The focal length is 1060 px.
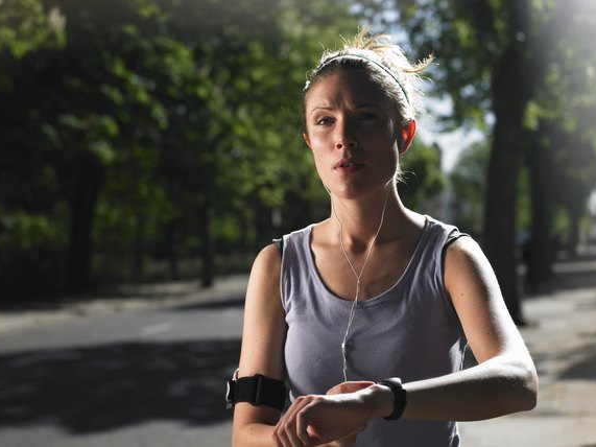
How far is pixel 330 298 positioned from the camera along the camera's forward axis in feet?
6.30

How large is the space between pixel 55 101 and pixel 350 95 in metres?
22.7

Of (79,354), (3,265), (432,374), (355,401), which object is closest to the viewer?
(355,401)

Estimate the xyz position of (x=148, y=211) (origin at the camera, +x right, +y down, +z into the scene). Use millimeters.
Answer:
(-5848, -471, 41601)

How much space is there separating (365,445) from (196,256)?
50448 mm

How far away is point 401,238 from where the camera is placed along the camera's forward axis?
1972 millimetres

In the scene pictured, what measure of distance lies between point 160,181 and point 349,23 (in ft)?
40.4

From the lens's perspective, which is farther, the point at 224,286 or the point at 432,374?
the point at 224,286

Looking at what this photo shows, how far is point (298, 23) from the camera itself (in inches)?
840

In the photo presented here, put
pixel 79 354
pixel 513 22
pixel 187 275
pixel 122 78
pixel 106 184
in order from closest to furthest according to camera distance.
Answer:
pixel 79 354 → pixel 513 22 → pixel 122 78 → pixel 106 184 → pixel 187 275

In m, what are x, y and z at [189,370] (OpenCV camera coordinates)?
(-1.37, 1.85, 13.36)

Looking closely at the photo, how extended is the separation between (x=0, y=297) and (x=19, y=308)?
3889 mm

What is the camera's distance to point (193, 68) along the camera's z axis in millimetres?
29429

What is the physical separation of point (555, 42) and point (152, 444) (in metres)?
12.5

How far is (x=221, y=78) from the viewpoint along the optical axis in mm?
32617

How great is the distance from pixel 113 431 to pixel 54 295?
74.2 ft

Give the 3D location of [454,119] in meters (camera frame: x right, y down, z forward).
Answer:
(3.24, -2.15, 21.80)

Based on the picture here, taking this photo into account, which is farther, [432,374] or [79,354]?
[79,354]

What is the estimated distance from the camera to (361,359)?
74.1 inches

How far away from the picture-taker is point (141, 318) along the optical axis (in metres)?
23.3

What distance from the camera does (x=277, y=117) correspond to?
1336 inches

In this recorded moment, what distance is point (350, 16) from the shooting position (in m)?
19.4
